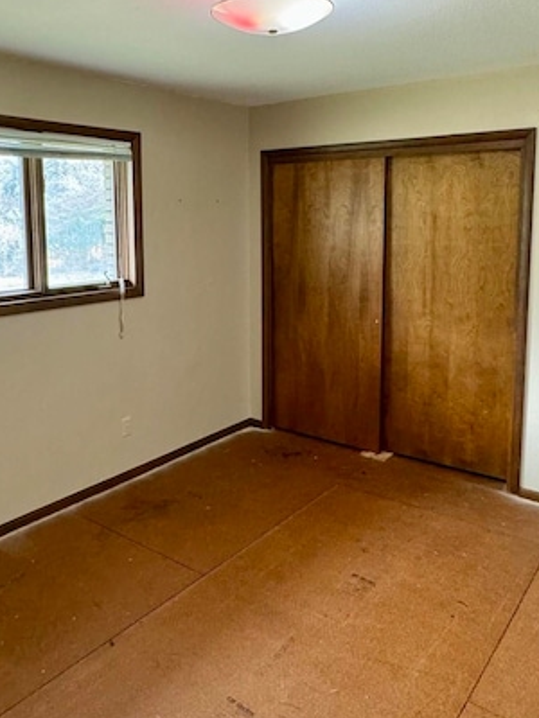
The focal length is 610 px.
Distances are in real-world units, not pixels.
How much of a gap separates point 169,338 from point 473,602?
2.22 m

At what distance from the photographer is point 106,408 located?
3.54 m

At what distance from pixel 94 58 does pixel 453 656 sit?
2968 millimetres

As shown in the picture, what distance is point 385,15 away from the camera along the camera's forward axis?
2.17 meters

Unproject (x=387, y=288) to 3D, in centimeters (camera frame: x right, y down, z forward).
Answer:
(75, -49, 390)

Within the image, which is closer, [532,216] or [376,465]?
[532,216]

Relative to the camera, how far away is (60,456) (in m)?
3.34

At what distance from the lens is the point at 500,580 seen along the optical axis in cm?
283

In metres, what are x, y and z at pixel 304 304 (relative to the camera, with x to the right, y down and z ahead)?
(0.24, -0.42, 4.28)

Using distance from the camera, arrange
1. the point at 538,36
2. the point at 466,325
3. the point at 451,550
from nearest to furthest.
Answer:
1. the point at 538,36
2. the point at 451,550
3. the point at 466,325

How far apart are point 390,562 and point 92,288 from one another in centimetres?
208

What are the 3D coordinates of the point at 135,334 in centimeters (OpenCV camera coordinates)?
(-81, -18, 364)

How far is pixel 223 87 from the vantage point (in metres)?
3.42

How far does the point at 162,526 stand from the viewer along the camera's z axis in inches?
128

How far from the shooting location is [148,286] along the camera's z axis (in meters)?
3.66

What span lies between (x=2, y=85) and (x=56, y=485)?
81.4 inches

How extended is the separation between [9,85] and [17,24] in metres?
0.54

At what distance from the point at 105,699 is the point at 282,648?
64 cm

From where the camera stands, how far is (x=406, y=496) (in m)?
3.60

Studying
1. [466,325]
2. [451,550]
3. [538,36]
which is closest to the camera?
[538,36]

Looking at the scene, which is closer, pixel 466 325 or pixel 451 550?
pixel 451 550

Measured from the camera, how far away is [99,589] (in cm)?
272

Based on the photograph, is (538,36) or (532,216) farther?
(532,216)
